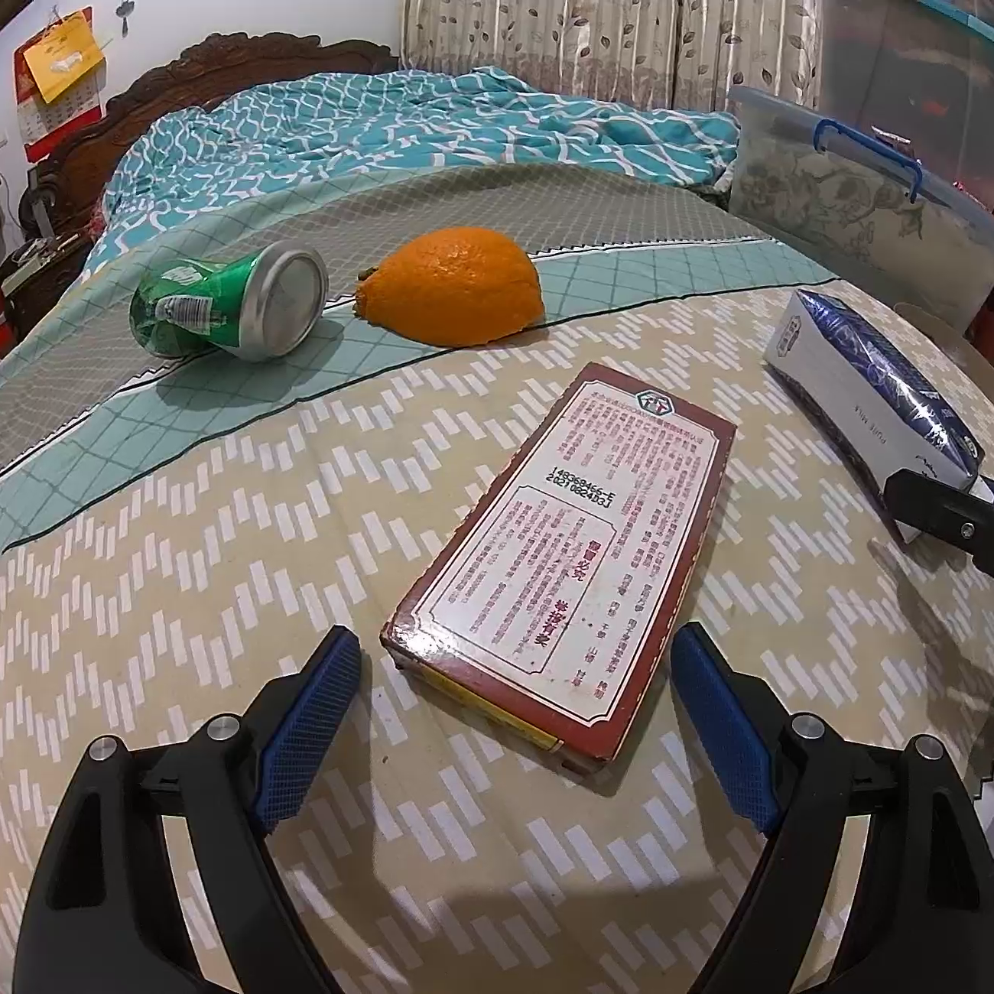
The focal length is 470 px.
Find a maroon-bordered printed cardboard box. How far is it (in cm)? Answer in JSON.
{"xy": [562, 681], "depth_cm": 9.6}
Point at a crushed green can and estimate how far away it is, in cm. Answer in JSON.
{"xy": [256, 305], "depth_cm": 15.7}
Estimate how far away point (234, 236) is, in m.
0.336
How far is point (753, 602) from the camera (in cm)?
13.6
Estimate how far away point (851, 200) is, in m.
0.385
